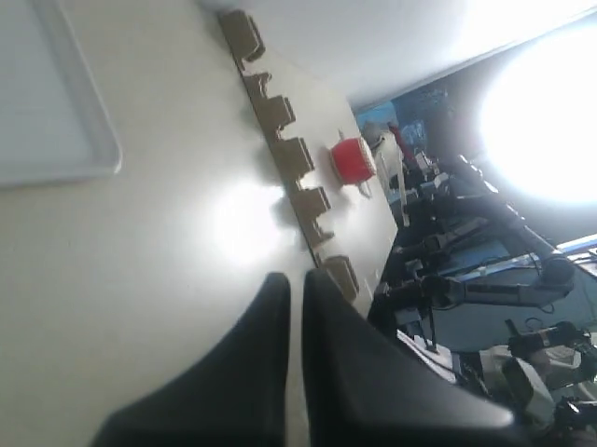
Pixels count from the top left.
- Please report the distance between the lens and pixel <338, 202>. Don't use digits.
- one hundred twenty centimetres
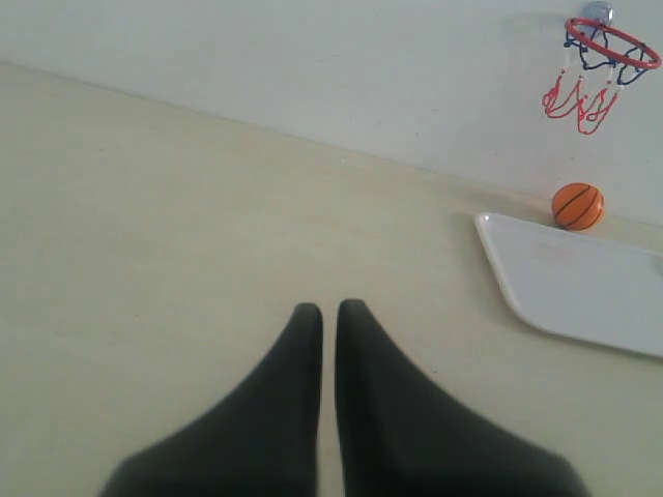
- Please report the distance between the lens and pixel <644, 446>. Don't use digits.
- thirty-seven centimetres
